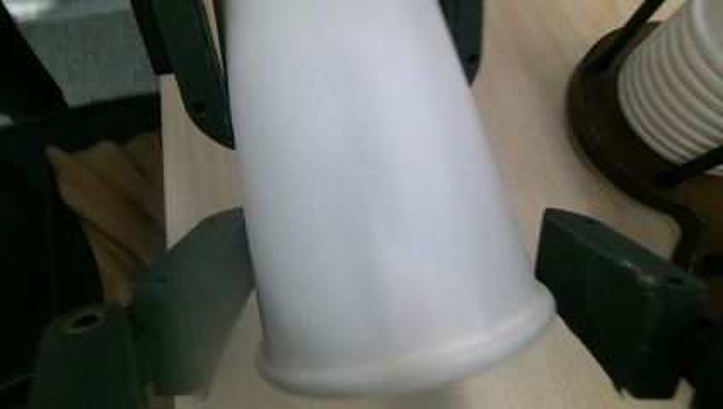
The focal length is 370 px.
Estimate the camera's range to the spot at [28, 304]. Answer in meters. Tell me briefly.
The spot at [28, 304] sits about 0.189 m away.

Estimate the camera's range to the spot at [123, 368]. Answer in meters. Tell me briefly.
The spot at [123, 368] sits about 0.047 m away.

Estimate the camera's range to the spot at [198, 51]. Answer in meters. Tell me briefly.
The spot at [198, 51] sits about 0.077 m away.

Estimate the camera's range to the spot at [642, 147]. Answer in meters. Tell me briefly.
The spot at [642, 147] sits about 0.166 m away.

